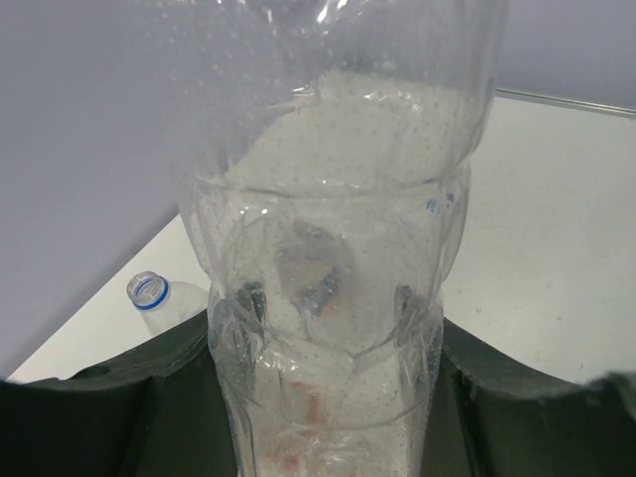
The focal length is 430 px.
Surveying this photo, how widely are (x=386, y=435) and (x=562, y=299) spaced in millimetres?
480

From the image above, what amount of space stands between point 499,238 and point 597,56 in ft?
1.225

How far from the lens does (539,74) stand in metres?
0.736

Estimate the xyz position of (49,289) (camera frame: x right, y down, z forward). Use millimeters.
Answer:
(-390, 75, 645)

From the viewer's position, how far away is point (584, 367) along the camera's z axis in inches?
16.67

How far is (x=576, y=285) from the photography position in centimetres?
48.0

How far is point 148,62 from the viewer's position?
64.4 cm

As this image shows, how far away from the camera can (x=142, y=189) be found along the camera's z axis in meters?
0.708

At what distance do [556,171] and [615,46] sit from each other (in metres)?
0.234

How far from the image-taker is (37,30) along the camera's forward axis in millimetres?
530

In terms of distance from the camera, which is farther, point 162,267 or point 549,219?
point 162,267

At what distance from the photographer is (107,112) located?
0.624 m

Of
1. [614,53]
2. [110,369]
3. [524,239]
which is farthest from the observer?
[614,53]

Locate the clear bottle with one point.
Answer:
(332, 297)

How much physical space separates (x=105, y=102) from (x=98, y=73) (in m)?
0.040

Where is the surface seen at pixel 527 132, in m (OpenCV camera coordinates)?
(0.332, -0.168, 0.661)

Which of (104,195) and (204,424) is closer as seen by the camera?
(204,424)

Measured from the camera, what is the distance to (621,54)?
0.633 meters
